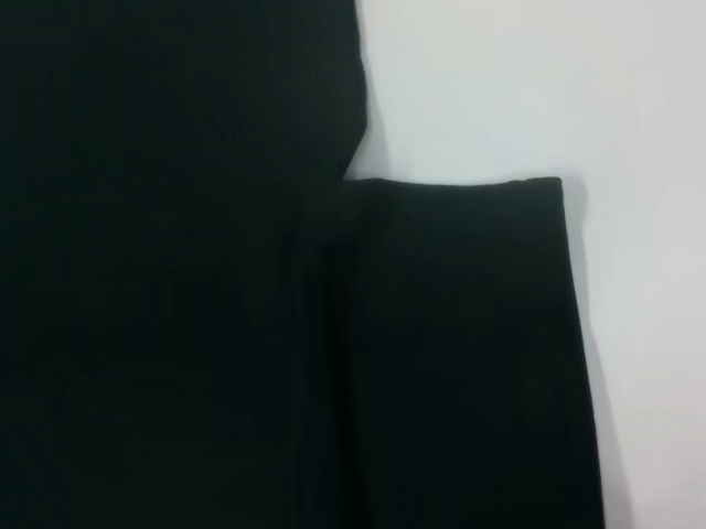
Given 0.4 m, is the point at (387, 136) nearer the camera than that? yes
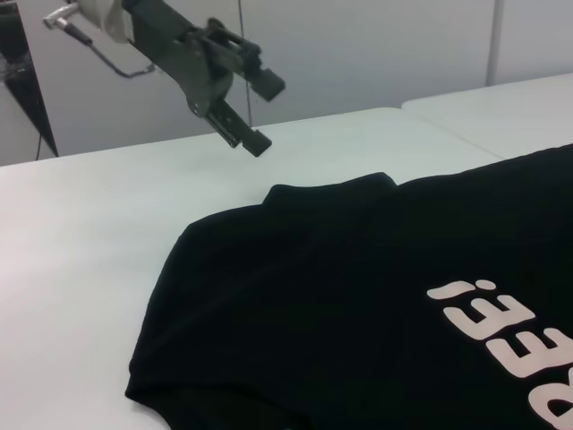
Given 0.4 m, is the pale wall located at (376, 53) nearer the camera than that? no
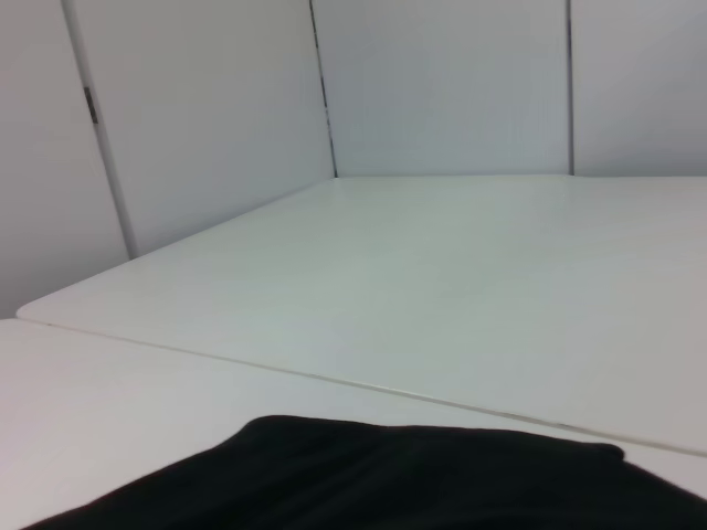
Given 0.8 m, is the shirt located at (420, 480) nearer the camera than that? yes
